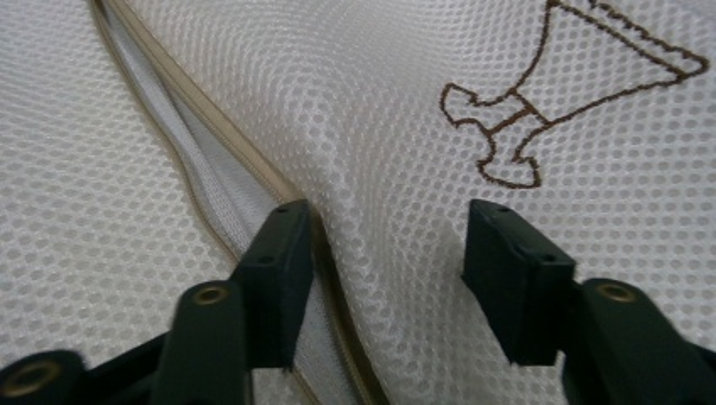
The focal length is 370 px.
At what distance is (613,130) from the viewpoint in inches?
4.74

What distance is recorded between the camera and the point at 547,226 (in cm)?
11.8

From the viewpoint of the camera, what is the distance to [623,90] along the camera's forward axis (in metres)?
0.132

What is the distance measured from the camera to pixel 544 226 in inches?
4.64

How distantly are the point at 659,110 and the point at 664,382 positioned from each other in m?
0.099

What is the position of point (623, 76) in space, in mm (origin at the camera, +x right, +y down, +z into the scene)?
(100, -47, 137)

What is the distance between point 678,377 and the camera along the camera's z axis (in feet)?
0.165

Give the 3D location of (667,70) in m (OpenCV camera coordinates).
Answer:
(0.112, -0.048, 0.131)

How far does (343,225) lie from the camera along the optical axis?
0.336 ft

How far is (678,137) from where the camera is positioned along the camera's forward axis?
0.108 meters

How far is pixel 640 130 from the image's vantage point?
4.53 inches
